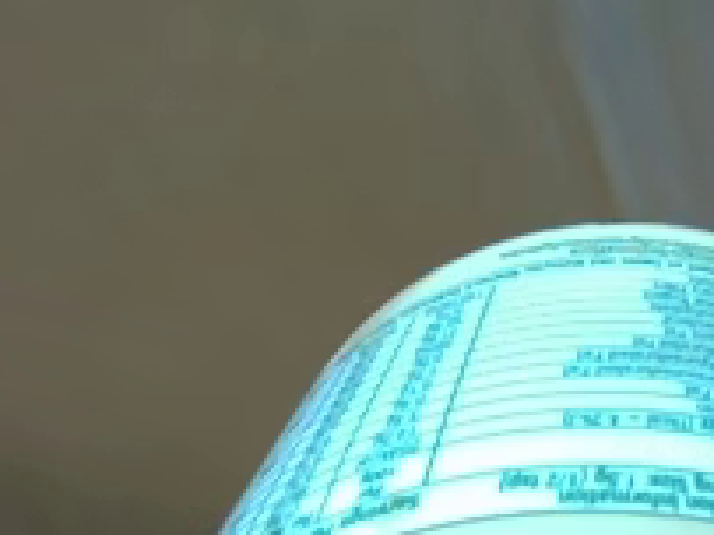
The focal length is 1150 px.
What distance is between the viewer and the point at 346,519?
0.248 ft

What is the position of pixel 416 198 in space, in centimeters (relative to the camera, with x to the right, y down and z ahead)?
(1.2, -1.3, 21.7)

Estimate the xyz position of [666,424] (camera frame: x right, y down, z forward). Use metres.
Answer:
(0.021, 0.011, 0.074)

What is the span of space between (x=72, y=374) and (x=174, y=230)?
0.262 ft

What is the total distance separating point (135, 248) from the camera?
0.891 feet

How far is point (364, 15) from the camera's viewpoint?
195mm

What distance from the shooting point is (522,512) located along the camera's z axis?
6.9cm

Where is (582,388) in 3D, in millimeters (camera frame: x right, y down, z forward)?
(16, 8, 79)

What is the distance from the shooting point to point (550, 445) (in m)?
0.074

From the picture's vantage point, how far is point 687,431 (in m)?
0.073

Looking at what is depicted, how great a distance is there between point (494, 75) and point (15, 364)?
0.191 m

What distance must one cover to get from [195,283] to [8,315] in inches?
2.84

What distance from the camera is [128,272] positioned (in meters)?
0.279

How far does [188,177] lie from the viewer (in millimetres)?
247

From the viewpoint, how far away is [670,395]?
77mm

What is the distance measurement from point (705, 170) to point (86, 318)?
0.174 m
